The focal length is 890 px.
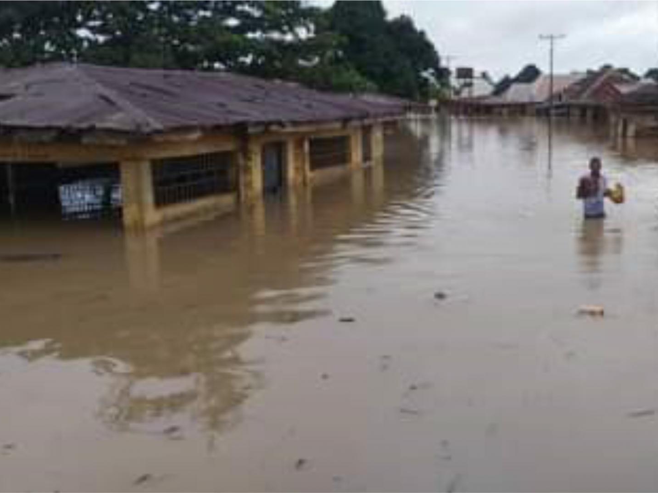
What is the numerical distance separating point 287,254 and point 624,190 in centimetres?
1090

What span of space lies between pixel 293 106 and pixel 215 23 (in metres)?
11.5

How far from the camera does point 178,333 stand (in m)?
9.27

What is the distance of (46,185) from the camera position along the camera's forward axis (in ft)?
68.9

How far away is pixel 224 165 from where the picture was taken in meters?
20.0

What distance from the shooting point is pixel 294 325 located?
945 cm

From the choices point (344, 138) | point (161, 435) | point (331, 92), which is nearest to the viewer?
point (161, 435)

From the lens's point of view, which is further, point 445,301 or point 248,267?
point 248,267

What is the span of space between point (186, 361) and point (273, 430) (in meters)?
1.99

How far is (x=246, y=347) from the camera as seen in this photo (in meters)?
8.67

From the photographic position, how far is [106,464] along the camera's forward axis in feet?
19.9

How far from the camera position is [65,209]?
18.4 metres

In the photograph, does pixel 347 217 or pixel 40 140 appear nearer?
pixel 40 140

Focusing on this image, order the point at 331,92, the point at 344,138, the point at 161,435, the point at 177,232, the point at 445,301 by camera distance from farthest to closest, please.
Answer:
the point at 331,92 → the point at 344,138 → the point at 177,232 → the point at 445,301 → the point at 161,435

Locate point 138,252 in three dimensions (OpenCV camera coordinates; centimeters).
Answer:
(-296, 9, 1390)

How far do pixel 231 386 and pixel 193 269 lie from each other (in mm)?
5351

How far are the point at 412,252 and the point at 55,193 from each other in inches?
415

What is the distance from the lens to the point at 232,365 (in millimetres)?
8112

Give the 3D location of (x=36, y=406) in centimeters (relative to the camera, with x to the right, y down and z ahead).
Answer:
(-235, 129, 720)

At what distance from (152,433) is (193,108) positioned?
11.9 m

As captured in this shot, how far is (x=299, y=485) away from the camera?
5.70 metres

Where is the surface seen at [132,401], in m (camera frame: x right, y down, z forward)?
(-1.59, 1.25, 7.26)

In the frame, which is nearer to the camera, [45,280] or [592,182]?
[45,280]
